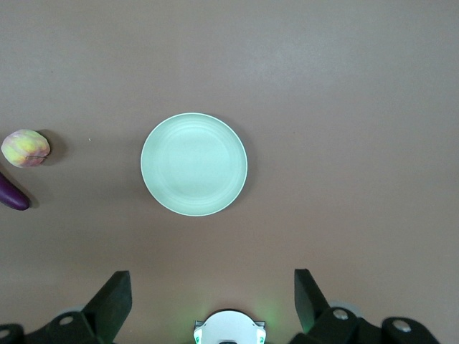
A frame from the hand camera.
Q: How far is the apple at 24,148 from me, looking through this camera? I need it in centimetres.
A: 53.8
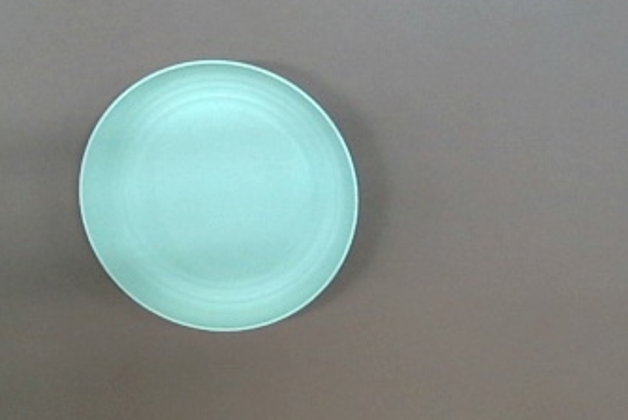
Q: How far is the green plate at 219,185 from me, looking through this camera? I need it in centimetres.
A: 60.1
